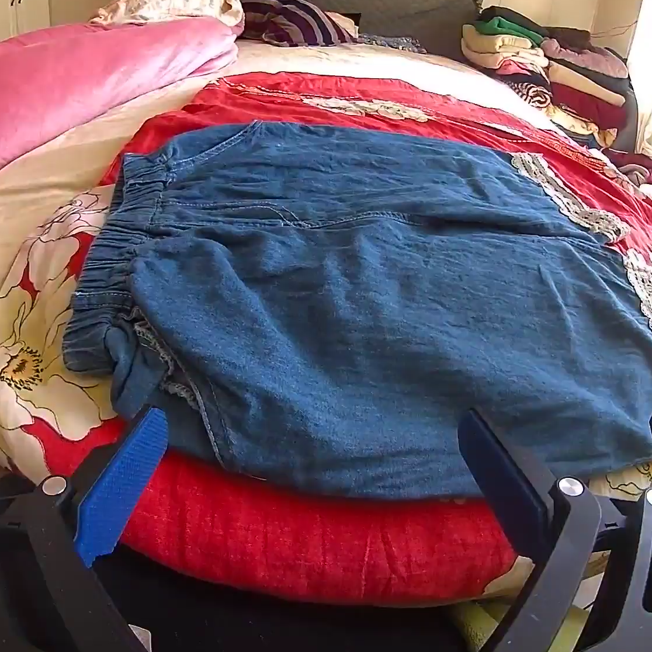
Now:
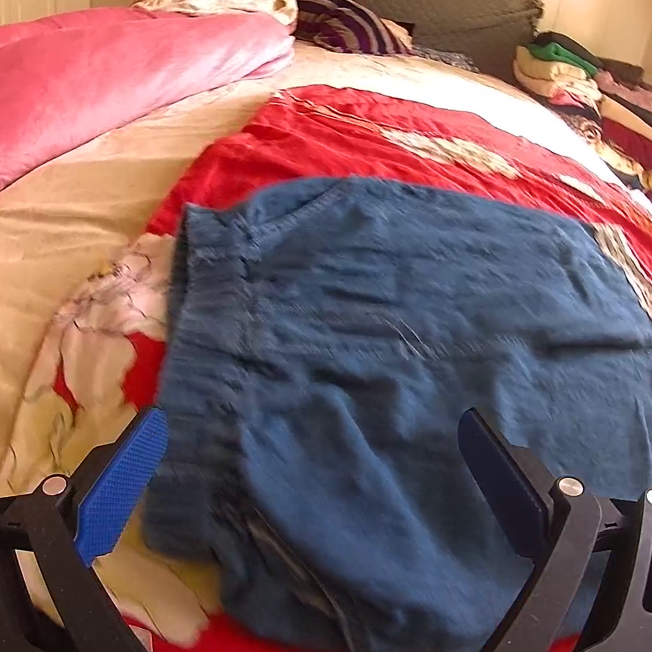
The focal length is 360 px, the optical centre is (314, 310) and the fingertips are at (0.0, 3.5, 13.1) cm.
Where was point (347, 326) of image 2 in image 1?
[235, 212]
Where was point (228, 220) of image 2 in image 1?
[153, 158]
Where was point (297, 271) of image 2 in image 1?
[199, 181]
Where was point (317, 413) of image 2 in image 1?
[197, 254]
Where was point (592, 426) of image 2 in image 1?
[479, 279]
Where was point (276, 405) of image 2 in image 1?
[166, 249]
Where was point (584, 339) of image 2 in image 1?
[468, 214]
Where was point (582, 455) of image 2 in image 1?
[467, 301]
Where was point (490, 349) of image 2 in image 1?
[361, 219]
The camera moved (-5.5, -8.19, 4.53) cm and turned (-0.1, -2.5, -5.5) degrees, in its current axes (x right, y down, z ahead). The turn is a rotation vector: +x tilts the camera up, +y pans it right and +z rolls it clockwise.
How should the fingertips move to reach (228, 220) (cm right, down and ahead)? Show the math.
In image 1: (153, 158)
Lens distortion: too large to triangulate
Depth ≈ 22.1 cm
Right of the camera ≈ -5.5 cm
Down from the camera ≈ -5.8 cm
Offset = (right, down, depth) - fingertips = (-5.5, -5.8, 22.1) - (0.0, 3.5, 13.1) = (-5.5, -9.3, 9.0) cm
Is that point where the fingertips would close? no
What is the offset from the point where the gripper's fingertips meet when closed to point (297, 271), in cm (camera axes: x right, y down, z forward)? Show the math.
In image 1: (199, 181)
Lens distortion: too large to triangulate
Depth ≈ 20.9 cm
Right of the camera = (x - centre x) × depth / focal length = (297 - 314) × 20.9 / 360 = -1.0 cm
Down from the camera = (y - centre y) × depth / focal length = (271 - 310) × 20.9 / 360 = -2.3 cm
Offset = (right, down, depth) - fingertips = (-1.0, -2.3, 20.9) - (0.0, 3.5, 13.1) = (-1.0, -5.8, 7.8) cm
Is that point where the fingertips would close? no
